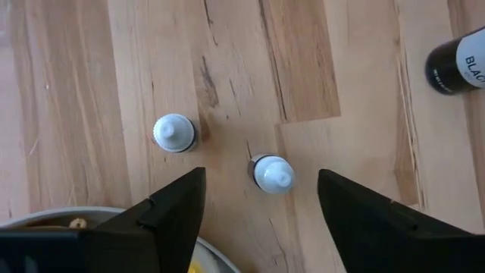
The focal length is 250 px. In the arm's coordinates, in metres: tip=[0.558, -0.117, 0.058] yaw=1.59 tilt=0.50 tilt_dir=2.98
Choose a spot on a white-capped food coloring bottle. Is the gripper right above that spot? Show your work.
White-capped food coloring bottle: pixel (270, 174)
Spot straight below the gripper: (267, 181)
Error right in the picture ≈ 0.000 m
Error up in the picture ≈ 0.003 m
Picture right, in the arm's axes = (cos(yaw), sin(yaw)) = (cos(1.59), sin(1.59)) = (-0.019, 1.000)
Picture up, in the arm's axes = (-sin(yaw), cos(yaw)) = (-1.000, -0.019)
Move = error right × picture right + error up × picture up = 0.000 × (-0.019, 1.000) + 0.003 × (-1.000, -0.019) = (-0.003, 0.000) m
New position = tip + move = (0.558, -0.117) + (-0.003, 0.000) = (0.555, -0.117) m
Distance to move = √((-0.003)² + 0.000²) = 0.003 m
Lined up (within 0.02 m)? 0.003 < 0.02, so yes
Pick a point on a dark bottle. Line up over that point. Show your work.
Dark bottle: pixel (457, 62)
Spot straight below the gripper: (267, 181)
Error right in the picture ≈ 0.113 m
Error up in the picture ≈ 0.066 m
Picture right, in the arm's axes = (cos(yaw), sin(yaw)) = (cos(1.59), sin(1.59)) = (-0.019, 1.000)
Picture up, in the arm's axes = (-sin(yaw), cos(yaw)) = (-1.000, -0.019)
Move = error right × picture right + error up × picture up = 0.113 × (-0.019, 1.000) + 0.066 × (-1.000, -0.019) = (-0.068, 0.112) m
New position = tip + move = (0.558, -0.117) + (-0.068, 0.112) = (0.490, -0.005) m
Distance to move = √((-0.068)² + 0.112²) = 0.131 m
Already lined up (within 0.02 m)? 0.131 ≥ 0.02, so no
